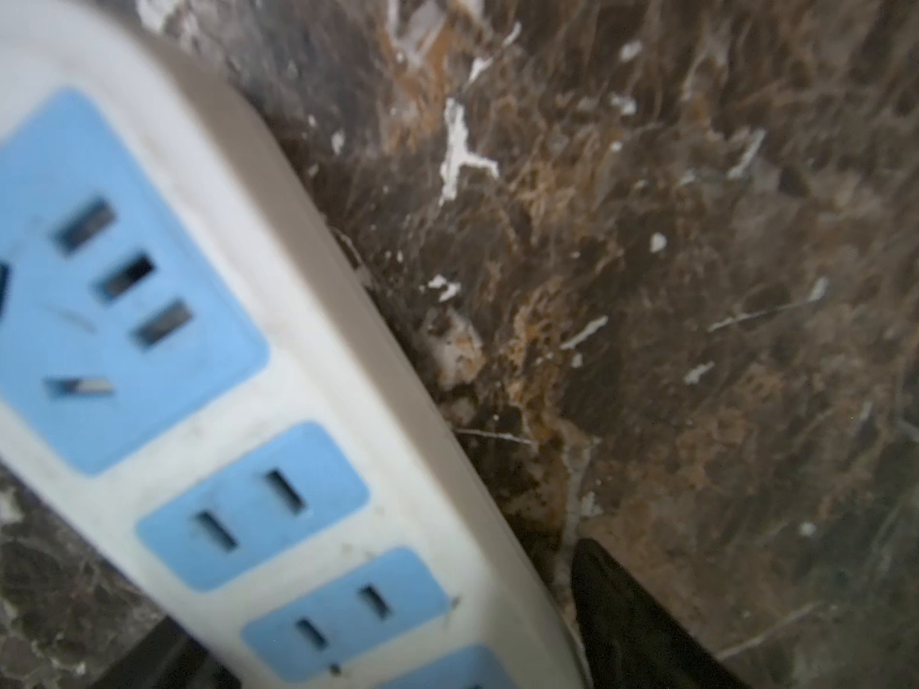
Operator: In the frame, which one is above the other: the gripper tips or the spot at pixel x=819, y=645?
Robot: the gripper tips
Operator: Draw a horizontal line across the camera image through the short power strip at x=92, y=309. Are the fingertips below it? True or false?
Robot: true
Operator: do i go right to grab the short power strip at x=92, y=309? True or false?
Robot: false
